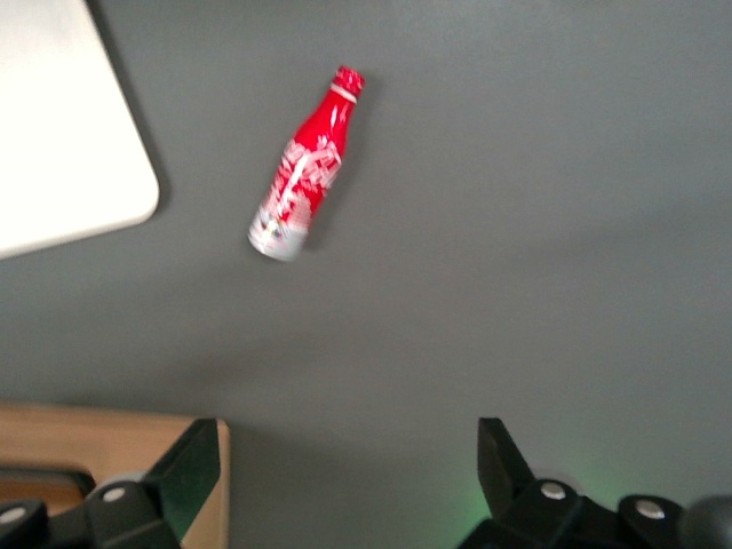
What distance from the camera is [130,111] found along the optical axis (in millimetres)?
422

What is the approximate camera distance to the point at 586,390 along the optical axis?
56.8 centimetres

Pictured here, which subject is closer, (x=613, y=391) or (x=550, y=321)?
(x=550, y=321)

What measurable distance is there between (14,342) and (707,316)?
82.3 cm

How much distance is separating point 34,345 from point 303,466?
34.8 cm

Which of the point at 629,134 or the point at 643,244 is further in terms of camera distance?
the point at 643,244

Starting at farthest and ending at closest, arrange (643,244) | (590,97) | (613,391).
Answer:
(613,391) > (643,244) > (590,97)

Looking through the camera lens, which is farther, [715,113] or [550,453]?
[550,453]

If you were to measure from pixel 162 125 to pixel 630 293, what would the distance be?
0.55 meters

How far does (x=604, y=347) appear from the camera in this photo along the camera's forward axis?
54.8cm

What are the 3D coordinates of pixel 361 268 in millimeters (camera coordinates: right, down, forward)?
(-10, -8, 490)

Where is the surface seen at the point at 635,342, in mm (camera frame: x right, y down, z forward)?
(331, 85, 549)

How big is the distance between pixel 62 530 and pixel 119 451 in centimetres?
45.6

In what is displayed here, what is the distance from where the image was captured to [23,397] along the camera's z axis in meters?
0.52

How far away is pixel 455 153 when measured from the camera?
457mm

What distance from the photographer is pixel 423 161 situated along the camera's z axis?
457 mm

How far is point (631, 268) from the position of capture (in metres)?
0.51

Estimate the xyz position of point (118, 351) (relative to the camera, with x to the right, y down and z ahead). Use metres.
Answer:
(-0.291, 0.088, 0.504)

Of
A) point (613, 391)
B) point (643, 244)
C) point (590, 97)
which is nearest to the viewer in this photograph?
point (590, 97)

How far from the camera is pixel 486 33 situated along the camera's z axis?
421mm

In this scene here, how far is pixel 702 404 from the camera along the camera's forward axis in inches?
23.21

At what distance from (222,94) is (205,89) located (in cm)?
1.6

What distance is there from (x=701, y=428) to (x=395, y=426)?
0.43 metres
